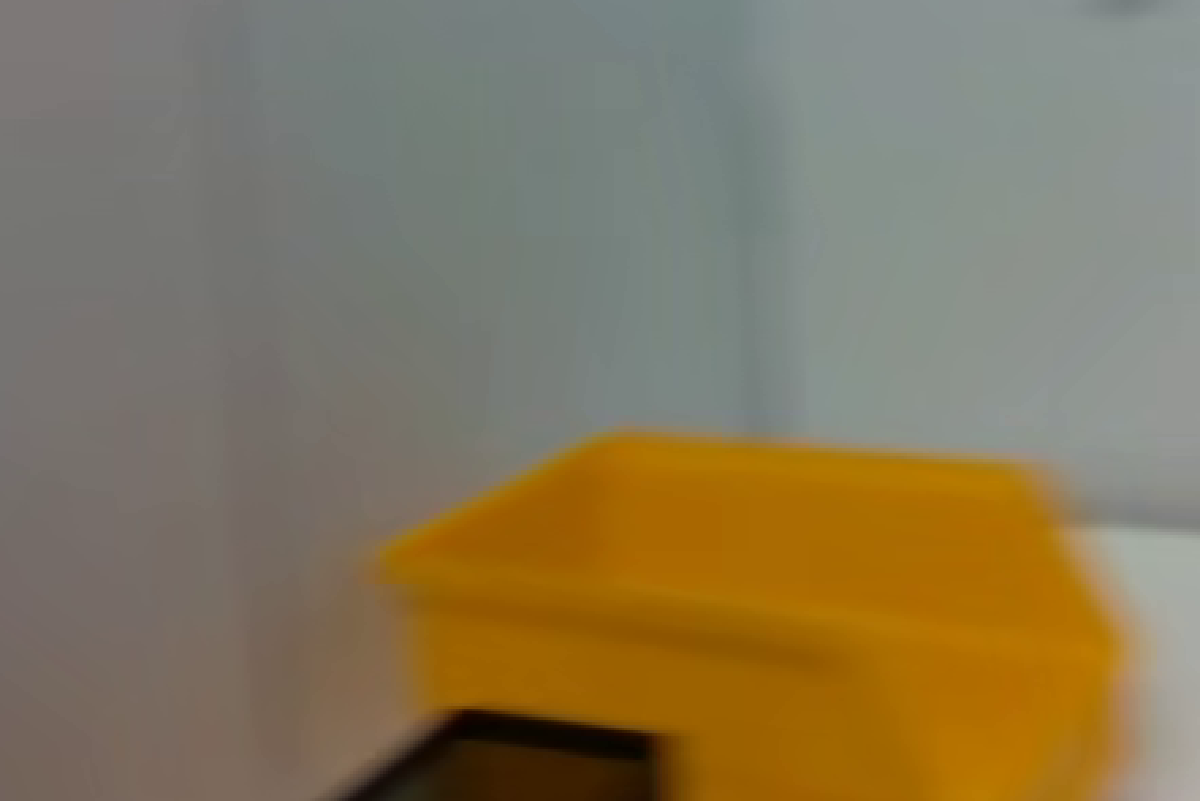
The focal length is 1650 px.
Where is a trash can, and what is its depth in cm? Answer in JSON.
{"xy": [867, 647], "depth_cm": 46.6}
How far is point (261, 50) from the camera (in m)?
0.589
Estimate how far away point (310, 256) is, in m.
0.613
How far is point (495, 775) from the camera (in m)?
0.457
